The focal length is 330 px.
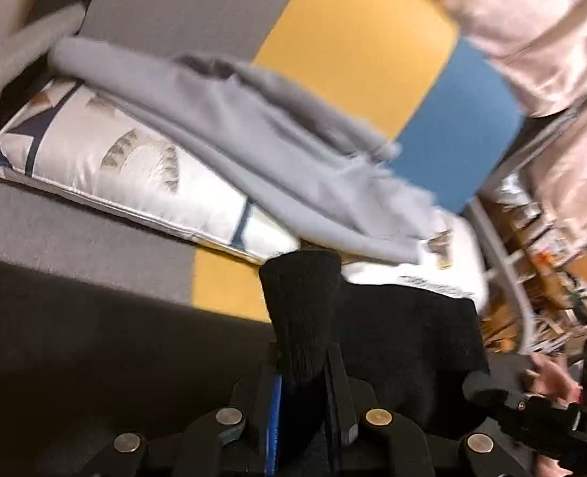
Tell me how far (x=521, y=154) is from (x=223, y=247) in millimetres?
1157

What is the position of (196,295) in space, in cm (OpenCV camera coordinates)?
(-13.9, 8.0, 45.8)

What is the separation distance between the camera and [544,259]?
1.14m

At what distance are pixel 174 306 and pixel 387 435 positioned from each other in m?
0.19

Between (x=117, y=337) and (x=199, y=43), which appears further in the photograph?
(x=199, y=43)

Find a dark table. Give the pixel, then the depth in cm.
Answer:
(31, 344), 14.7 cm

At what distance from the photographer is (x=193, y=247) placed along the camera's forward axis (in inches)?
19.75

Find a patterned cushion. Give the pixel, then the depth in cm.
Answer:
[128, 160], 40.0 cm

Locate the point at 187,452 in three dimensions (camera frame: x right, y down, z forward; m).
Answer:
(-0.024, 0.048, 0.061)

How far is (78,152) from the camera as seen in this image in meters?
0.36

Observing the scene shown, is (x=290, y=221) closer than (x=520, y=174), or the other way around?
(x=290, y=221)

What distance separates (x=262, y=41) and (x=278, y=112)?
172 millimetres

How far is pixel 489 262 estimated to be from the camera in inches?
33.24

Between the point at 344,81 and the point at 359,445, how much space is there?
0.71 meters

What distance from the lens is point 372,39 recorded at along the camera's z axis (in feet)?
1.99

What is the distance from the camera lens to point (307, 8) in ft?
1.81

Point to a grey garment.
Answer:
(280, 144)

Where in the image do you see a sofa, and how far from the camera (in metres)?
(355, 14), 0.572 metres

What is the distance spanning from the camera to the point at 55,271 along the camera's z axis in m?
0.35

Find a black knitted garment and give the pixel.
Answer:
[388,333]

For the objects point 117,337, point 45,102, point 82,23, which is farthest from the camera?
point 82,23

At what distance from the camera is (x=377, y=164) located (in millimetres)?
735
